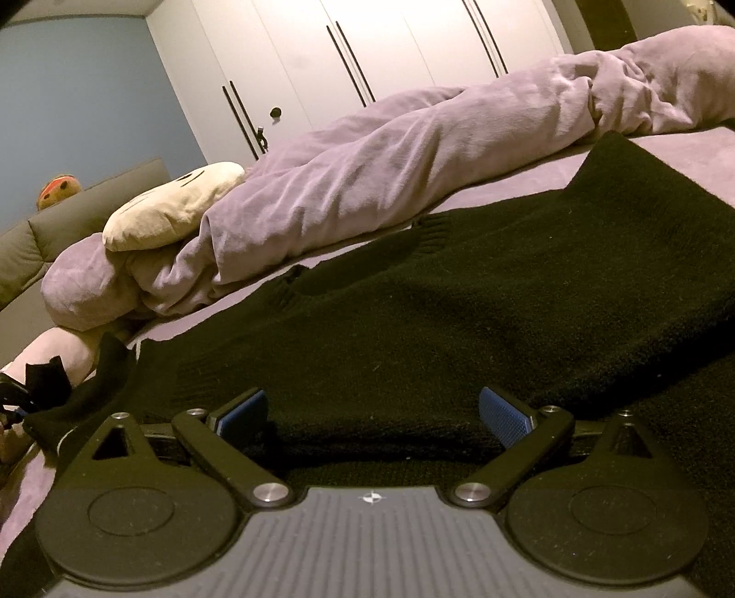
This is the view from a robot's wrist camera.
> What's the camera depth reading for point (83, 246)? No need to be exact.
Its depth is about 21in.
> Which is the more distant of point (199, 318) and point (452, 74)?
It would be point (452, 74).
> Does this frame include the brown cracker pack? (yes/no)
No
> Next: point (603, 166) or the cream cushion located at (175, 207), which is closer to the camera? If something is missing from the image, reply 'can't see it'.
Point (603, 166) is closer to the camera.
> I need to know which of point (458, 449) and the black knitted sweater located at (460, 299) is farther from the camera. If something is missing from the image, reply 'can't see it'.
The black knitted sweater located at (460, 299) is further away.
